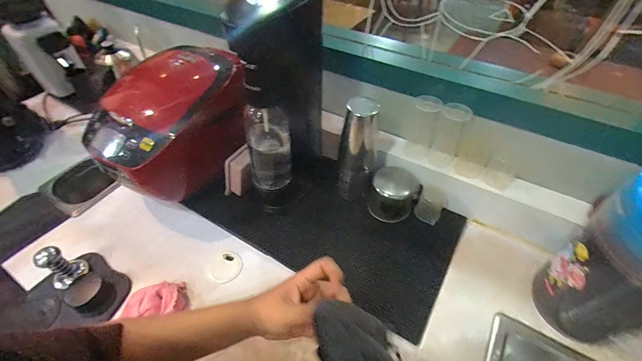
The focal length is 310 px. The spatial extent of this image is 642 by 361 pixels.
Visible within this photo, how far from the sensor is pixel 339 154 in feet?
2.179

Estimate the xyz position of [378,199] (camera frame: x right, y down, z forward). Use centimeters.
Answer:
(12.6, 4.1, 67.4)

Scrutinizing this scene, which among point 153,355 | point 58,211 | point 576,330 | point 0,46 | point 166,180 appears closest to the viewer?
point 153,355

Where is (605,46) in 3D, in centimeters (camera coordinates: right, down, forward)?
(42.7, -20.1, 46.5)

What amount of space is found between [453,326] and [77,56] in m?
1.214

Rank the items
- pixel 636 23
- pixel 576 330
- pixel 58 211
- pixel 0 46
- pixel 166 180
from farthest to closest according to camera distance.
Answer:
pixel 0 46, pixel 58 211, pixel 166 180, pixel 576 330, pixel 636 23

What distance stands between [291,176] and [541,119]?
0.487 meters

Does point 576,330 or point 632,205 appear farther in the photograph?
point 576,330

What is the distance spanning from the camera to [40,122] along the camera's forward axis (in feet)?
2.794

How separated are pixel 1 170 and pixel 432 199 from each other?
1138mm

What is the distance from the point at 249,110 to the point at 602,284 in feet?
1.988

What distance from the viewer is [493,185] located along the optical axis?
0.618 metres

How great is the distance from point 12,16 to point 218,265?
4.005ft

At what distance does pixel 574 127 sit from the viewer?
0.537 m

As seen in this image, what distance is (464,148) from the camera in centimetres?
60.9

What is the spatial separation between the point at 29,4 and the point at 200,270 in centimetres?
110.0

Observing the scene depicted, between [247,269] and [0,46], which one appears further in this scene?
[0,46]

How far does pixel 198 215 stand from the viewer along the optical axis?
700 millimetres

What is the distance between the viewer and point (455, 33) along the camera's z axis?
56.4 cm

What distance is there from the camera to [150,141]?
56.8 cm

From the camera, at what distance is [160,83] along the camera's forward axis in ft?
2.484

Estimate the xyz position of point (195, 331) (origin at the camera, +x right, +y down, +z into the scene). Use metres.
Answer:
(-0.153, 0.184, 0.377)
